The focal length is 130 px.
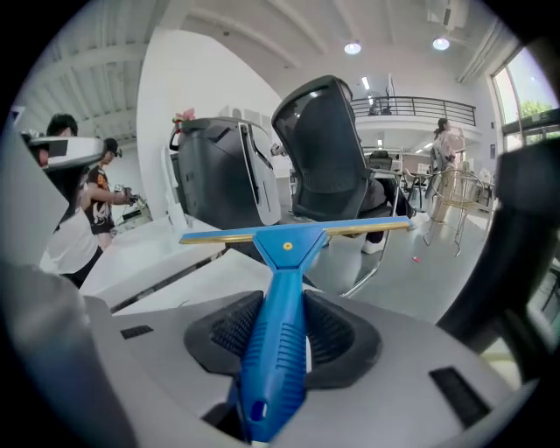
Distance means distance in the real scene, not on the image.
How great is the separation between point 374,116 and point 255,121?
4.79 m

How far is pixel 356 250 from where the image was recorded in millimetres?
1118

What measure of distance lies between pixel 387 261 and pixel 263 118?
3067 mm

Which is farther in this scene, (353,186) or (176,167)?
(176,167)

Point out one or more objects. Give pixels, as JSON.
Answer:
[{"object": "squeegee", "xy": [284, 262]}]

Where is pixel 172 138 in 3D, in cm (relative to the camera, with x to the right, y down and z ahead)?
(-76.5, -60.7, 67.6)

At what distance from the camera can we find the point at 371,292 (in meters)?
0.69

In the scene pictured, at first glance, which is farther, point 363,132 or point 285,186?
point 363,132

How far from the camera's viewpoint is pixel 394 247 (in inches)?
40.52

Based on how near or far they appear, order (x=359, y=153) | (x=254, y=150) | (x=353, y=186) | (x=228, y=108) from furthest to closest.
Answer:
(x=228, y=108)
(x=254, y=150)
(x=353, y=186)
(x=359, y=153)

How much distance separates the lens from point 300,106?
427 millimetres

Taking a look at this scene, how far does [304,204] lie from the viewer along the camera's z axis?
2.633 ft

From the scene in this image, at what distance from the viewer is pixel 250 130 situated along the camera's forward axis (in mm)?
825

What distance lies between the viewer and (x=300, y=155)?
0.66m

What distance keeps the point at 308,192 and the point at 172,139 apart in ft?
3.38

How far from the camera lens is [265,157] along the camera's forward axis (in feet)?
3.28

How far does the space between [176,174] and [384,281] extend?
180.9cm

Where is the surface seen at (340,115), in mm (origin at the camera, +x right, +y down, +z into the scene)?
(204, -376, 359)
